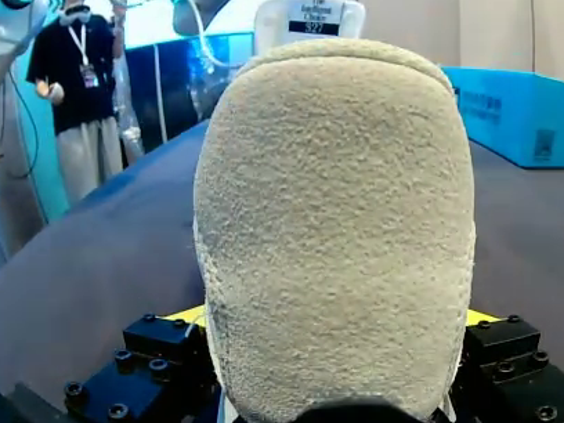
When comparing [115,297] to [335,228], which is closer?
[335,228]

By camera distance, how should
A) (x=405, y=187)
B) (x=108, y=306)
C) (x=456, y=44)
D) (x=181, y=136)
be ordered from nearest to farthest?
(x=405, y=187) → (x=108, y=306) → (x=181, y=136) → (x=456, y=44)

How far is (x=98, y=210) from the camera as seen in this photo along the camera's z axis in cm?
31.3

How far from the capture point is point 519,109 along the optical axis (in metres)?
0.297

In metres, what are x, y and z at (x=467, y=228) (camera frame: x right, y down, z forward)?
(0.040, 0.004, 0.054)

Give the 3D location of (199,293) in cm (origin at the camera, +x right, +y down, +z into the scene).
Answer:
(-5.3, 5.2, 17.5)

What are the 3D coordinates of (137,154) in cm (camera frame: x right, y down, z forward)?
(-120.9, -44.6, 216.4)

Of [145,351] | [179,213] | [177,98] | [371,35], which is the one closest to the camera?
[145,351]

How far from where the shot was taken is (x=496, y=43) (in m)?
1.288

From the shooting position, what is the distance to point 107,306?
6.52 inches

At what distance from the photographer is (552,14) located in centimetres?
103.9

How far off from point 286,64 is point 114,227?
0.280 meters

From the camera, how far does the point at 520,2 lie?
112.8 cm

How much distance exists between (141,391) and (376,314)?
5.9 centimetres

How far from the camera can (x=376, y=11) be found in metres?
1.456

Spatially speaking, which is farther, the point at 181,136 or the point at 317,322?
the point at 181,136

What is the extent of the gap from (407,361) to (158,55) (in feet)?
6.473

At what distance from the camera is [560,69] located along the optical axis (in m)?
1.204

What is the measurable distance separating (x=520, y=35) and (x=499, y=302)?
90.72 inches

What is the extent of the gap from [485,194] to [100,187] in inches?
20.50

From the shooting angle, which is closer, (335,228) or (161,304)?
(335,228)

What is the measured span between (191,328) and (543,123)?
1.515 ft

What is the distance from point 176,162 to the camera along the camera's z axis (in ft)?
1.500
